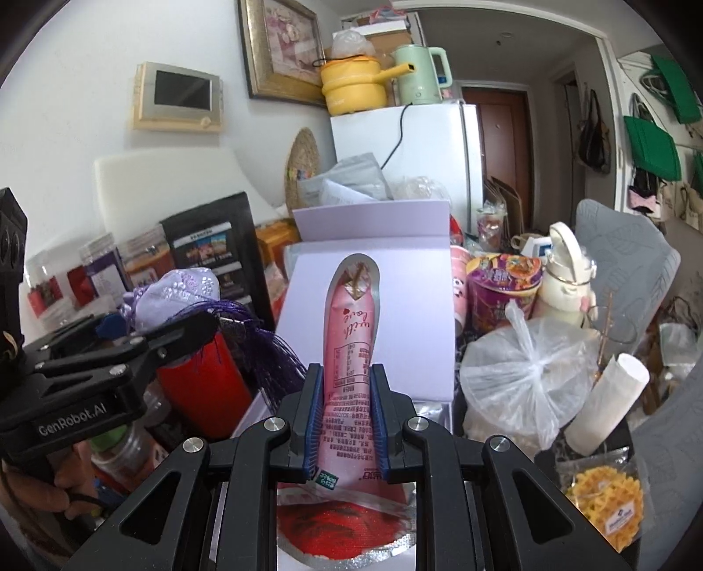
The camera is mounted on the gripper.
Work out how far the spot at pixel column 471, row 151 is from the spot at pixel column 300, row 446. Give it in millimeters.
Best guess: 936 millimeters.

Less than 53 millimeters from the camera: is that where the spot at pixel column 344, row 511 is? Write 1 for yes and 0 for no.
0

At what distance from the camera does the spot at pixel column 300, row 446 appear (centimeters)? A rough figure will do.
7 centimeters or so.

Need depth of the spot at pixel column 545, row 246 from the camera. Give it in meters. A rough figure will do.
The depth is 0.46 meters.

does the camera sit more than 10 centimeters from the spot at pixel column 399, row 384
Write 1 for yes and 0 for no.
1

